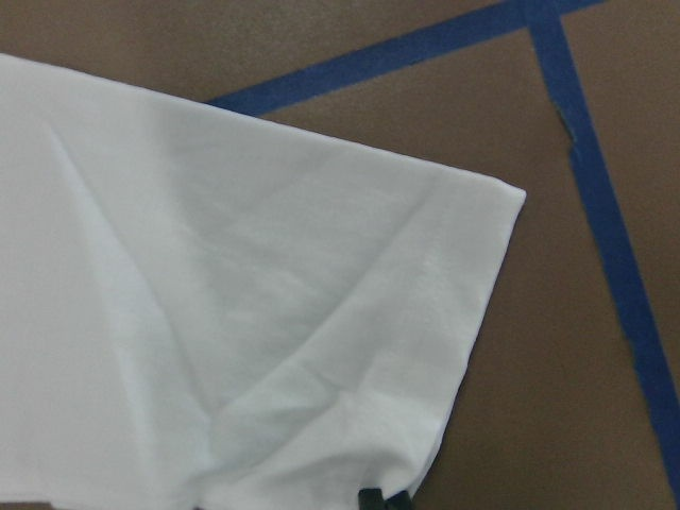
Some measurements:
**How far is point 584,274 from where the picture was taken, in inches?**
6.0 inches

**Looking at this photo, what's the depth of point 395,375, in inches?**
6.1 inches

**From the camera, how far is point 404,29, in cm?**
15.7 centimeters

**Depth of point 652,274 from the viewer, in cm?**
15.1 centimeters

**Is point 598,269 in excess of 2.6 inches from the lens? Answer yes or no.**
yes

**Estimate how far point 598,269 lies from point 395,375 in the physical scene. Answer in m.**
0.071 meters

